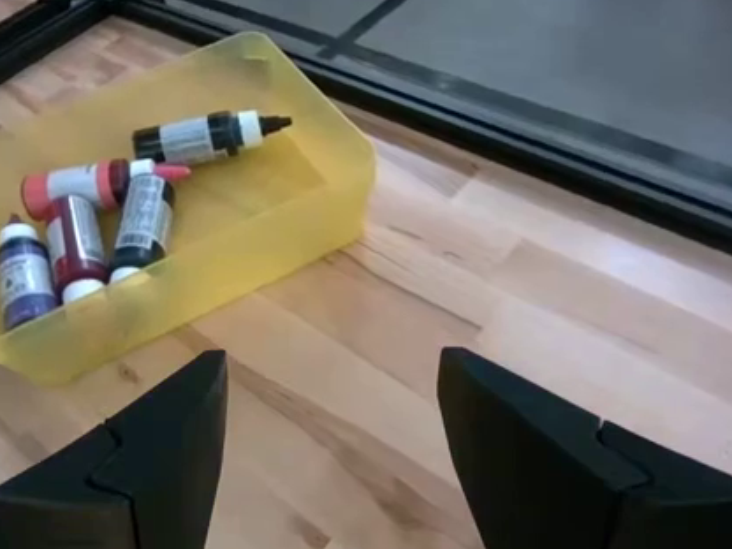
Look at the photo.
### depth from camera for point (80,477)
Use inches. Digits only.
2.2

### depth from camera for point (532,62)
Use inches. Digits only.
85.1

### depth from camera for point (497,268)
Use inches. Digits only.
14.6

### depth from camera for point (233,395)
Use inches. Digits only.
12.7

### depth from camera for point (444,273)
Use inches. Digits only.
14.6

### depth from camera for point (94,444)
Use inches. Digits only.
2.5

